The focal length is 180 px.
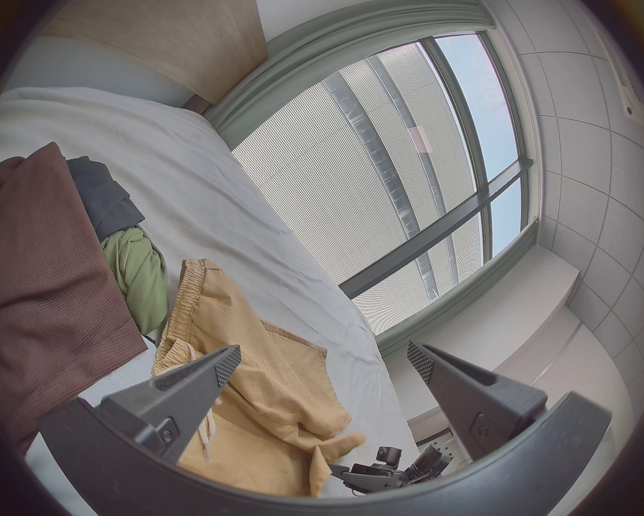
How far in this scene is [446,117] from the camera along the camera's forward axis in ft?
3.233

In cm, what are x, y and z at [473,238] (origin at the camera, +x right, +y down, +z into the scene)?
(158.3, -19.5, 151.8)

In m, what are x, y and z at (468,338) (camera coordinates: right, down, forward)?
(1.610, 0.886, 1.517)

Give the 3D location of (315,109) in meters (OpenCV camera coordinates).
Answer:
(-0.039, -0.892, 0.888)

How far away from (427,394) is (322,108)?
98.22 inches

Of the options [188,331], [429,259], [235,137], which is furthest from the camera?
[429,259]

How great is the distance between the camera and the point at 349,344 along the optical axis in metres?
0.783

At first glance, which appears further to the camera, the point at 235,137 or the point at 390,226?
the point at 390,226

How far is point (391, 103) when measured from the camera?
918mm

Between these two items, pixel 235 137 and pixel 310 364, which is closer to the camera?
pixel 310 364

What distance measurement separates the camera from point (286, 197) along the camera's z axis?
112.5cm

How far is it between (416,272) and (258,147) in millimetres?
1595

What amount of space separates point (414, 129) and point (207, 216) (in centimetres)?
140.3

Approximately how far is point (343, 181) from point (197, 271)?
1112 mm

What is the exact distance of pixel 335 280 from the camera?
1.537 m

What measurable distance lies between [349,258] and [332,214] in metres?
0.403

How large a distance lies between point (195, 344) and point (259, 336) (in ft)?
0.317

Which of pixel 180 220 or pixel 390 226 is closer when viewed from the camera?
pixel 180 220

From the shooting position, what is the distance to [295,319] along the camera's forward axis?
50.1 centimetres

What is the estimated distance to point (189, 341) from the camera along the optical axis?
6.70 inches

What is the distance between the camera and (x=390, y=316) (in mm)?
1749

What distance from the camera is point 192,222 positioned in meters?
0.325

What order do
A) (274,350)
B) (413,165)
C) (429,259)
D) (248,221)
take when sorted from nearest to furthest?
1. (274,350)
2. (248,221)
3. (413,165)
4. (429,259)
